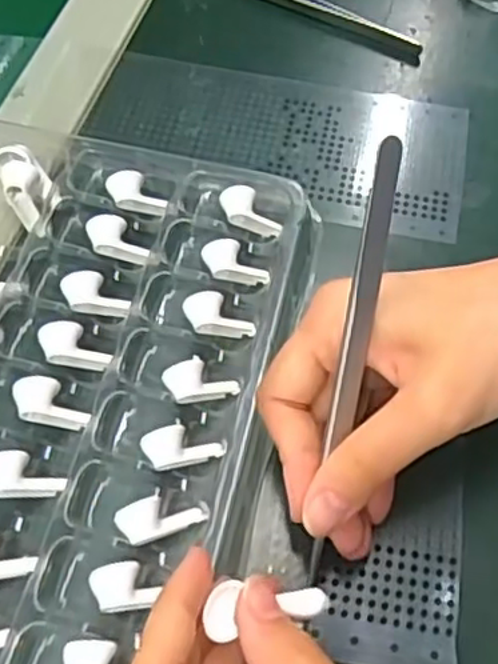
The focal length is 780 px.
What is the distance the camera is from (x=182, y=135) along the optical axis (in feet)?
1.202

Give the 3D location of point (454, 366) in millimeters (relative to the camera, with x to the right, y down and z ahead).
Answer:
(62, 10, 236)

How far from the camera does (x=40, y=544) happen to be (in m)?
0.291

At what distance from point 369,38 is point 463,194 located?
4.15 inches

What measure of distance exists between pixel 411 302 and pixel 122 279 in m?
0.129

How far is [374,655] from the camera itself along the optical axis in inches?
10.91

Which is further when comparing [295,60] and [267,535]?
[295,60]

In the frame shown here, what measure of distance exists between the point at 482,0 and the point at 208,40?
0.152 metres

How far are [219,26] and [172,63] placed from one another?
0.036 m

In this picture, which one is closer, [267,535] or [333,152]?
[267,535]

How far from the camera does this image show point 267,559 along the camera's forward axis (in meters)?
0.291

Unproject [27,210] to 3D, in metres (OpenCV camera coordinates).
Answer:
(-0.092, -0.052, 0.331)

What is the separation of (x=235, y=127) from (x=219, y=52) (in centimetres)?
5.1

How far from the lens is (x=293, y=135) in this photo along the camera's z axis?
36.5 cm

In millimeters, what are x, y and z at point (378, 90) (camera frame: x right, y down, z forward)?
(65, -121, 373)

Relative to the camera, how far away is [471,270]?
258mm

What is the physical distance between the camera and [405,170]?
1.146ft

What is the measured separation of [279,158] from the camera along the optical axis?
0.360 m

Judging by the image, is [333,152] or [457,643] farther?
[333,152]

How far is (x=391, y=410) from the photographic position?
0.809 ft

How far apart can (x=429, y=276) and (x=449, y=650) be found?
12.3cm

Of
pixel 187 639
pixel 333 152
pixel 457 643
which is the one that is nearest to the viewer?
pixel 187 639

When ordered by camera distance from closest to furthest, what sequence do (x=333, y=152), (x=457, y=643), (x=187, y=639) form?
(x=187, y=639), (x=457, y=643), (x=333, y=152)
